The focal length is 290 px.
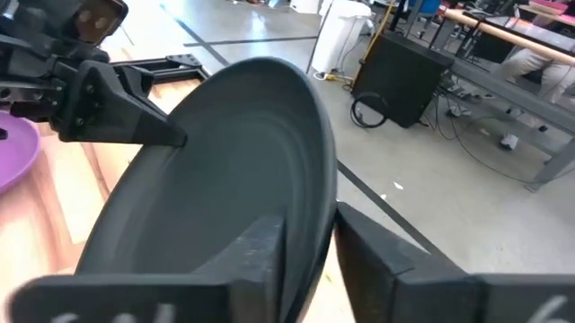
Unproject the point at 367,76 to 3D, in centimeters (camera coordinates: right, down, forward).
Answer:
(66.2, -70.2, 237.8)

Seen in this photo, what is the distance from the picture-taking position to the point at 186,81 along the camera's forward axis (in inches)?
25.30

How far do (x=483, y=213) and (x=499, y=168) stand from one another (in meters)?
0.668

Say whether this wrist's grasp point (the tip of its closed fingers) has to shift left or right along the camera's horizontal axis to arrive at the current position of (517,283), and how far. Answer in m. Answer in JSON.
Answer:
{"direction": "right", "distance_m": 0.018}

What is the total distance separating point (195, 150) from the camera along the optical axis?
20.7 cm

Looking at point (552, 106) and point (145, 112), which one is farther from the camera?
point (552, 106)

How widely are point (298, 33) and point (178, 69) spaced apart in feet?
11.346

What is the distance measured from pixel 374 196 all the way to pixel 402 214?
0.613 ft

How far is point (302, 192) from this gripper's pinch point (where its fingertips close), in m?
0.010

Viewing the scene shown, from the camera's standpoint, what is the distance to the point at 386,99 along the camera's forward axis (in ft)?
7.749

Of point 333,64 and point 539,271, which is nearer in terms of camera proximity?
point 539,271

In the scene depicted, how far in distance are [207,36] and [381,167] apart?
7.690 ft

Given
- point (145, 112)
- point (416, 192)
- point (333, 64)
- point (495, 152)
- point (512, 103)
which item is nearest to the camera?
point (145, 112)

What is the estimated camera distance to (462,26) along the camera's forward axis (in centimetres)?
228.7

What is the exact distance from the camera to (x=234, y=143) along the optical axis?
176 millimetres

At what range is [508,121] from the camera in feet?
8.380

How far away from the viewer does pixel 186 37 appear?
2988mm

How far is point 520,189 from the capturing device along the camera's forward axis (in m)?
2.169

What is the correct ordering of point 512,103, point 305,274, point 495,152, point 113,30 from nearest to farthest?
1. point 305,274
2. point 113,30
3. point 512,103
4. point 495,152

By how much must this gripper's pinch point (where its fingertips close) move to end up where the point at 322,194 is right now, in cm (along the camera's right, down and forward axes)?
(0.1, -0.8, -1.7)

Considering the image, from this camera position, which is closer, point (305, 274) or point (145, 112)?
point (305, 274)

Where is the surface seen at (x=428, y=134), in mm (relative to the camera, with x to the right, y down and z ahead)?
(1227, -244, 2505)

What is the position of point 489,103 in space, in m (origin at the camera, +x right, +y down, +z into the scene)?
(1.832, -0.530, 2.599)

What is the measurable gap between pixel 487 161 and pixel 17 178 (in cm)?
278.7

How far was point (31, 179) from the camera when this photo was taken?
376 mm

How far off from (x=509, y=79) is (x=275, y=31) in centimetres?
253.4

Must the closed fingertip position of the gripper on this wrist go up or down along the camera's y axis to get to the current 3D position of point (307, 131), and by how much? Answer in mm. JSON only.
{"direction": "up", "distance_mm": 32}
